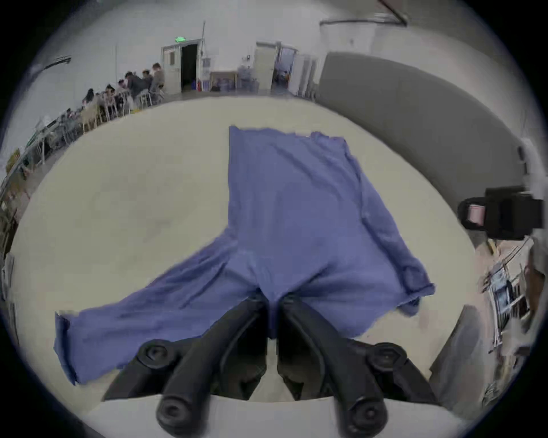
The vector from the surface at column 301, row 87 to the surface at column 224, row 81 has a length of 2.963 m.
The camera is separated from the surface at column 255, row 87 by 4.600 m.
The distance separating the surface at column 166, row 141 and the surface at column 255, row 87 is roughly 6.279 m.
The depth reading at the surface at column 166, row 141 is 0.365 m.
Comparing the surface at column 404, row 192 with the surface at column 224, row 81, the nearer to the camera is the surface at column 404, row 192.
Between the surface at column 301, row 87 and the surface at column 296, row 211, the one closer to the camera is the surface at column 296, row 211.
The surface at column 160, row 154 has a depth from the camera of 0.315 m.
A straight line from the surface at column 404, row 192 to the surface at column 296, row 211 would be 0.389 m long.
